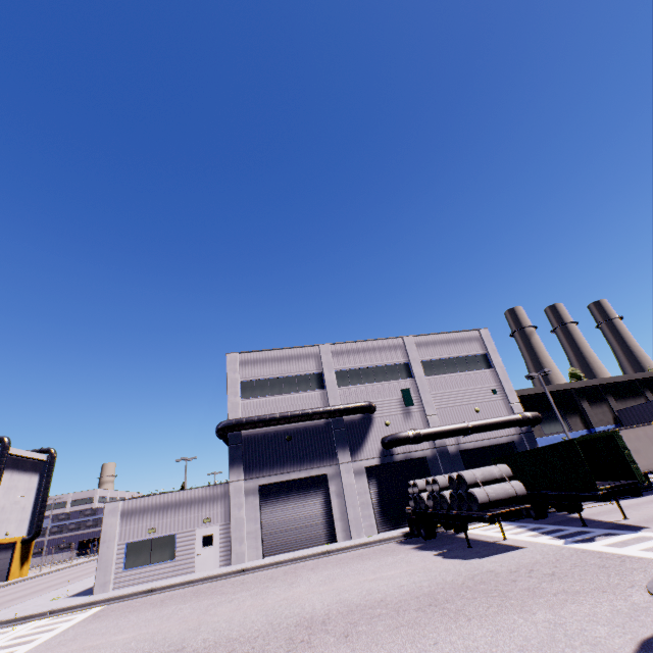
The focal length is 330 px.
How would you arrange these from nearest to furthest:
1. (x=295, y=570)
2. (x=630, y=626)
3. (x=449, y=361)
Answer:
1. (x=630, y=626)
2. (x=295, y=570)
3. (x=449, y=361)

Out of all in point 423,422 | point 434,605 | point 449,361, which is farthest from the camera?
point 449,361

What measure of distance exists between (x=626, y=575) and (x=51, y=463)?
6714 centimetres

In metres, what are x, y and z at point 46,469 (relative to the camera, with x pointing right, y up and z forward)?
(-42.89, -21.95, 50.00)

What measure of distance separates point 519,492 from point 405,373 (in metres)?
15.6

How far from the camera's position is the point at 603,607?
7234 mm

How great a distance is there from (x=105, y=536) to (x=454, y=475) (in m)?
21.9

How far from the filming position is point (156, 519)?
2181 centimetres

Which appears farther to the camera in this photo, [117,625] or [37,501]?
[37,501]

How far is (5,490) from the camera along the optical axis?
1724 inches

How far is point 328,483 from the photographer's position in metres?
24.1

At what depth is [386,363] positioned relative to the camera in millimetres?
29391

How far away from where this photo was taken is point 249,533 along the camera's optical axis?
2209 centimetres

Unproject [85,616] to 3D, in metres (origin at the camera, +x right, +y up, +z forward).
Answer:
(-11.55, -13.90, 15.63)

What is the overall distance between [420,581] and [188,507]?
56.1 feet

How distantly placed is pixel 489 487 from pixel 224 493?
57.2 ft

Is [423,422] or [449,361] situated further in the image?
[449,361]

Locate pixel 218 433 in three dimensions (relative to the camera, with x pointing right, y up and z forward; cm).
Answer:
(-809, -801, 2453)

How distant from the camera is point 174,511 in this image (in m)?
22.2

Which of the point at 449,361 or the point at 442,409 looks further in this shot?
the point at 449,361

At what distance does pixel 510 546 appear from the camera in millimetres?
14039

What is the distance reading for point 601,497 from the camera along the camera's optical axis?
13789 mm

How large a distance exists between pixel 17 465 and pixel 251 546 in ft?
151
